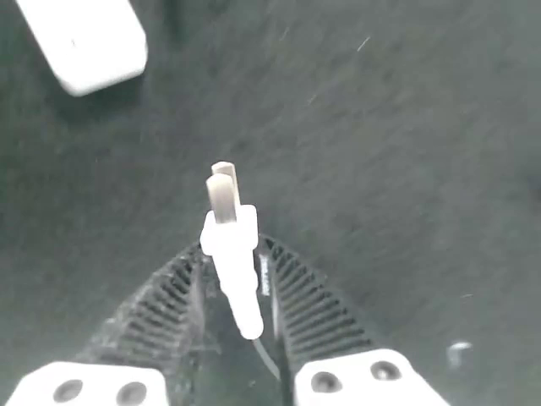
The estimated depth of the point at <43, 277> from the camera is 13.6 cm.
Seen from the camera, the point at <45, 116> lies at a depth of 13.6 cm.
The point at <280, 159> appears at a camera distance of 16.1 cm.
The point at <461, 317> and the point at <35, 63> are 21.3 cm apart.
